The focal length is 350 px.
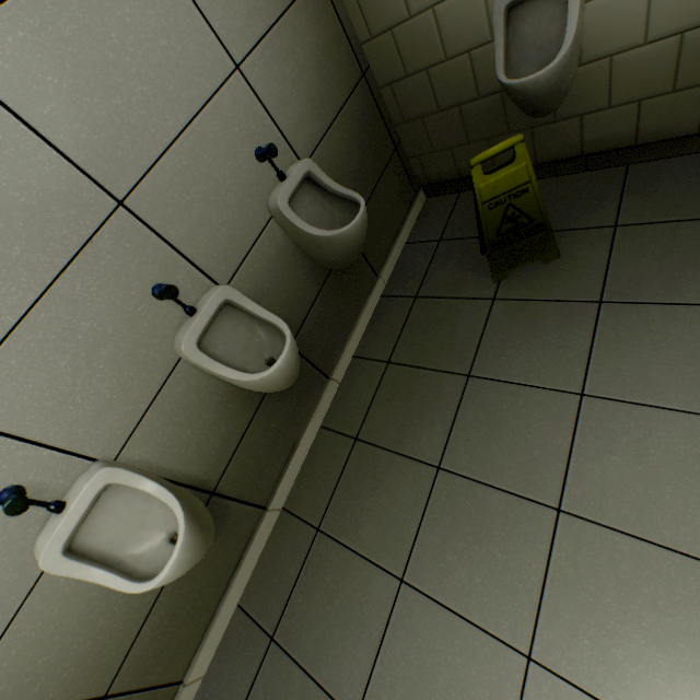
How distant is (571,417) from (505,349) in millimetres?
449

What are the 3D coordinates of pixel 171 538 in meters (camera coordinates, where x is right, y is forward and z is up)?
(-0.71, 1.39, -0.75)

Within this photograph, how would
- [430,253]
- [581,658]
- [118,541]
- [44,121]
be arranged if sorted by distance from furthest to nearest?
[430,253], [118,541], [581,658], [44,121]

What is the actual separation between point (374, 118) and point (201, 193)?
139 centimetres

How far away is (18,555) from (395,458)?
1471 millimetres

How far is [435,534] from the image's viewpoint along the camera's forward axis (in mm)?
1529

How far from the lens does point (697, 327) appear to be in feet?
4.74

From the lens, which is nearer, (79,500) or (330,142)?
(79,500)

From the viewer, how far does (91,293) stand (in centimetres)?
120

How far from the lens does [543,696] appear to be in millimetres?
1132

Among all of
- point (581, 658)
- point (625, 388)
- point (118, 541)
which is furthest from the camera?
point (625, 388)

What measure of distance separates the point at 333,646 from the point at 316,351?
1.40m

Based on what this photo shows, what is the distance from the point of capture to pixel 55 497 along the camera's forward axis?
1186 mm

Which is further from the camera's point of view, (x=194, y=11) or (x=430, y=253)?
(x=430, y=253)

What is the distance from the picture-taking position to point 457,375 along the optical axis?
1.87 meters

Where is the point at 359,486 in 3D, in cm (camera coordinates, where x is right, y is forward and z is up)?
(5, 182, -71)

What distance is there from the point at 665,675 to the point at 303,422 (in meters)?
1.68

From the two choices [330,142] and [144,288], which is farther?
[330,142]

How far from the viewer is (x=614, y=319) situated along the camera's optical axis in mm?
1621

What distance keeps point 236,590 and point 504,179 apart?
245cm

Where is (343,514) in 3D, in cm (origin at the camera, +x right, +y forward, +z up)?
(-3, 179, -84)

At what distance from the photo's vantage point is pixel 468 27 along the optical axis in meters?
1.79

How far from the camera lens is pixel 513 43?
5.70 feet
